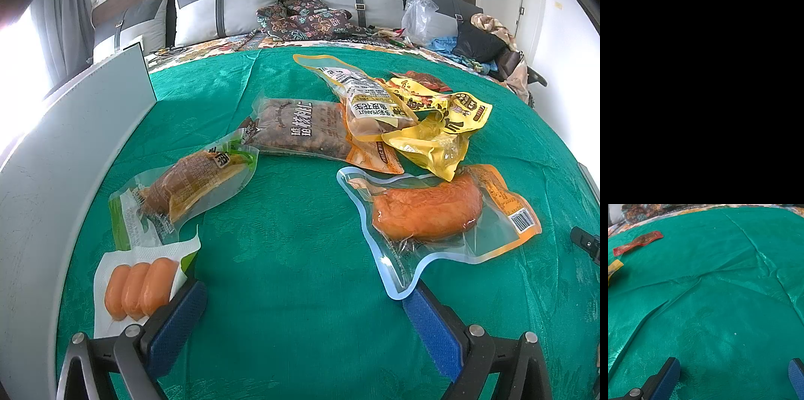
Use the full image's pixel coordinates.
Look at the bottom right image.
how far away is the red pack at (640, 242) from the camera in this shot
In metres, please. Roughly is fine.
0.30 metres
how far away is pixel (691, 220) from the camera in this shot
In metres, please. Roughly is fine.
0.38 metres
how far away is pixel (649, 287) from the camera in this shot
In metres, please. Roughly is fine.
0.20 metres
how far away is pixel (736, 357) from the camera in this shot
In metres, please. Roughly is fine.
0.12 metres
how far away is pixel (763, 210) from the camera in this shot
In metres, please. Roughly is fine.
0.40 metres
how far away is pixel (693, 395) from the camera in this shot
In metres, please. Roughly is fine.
0.10 metres
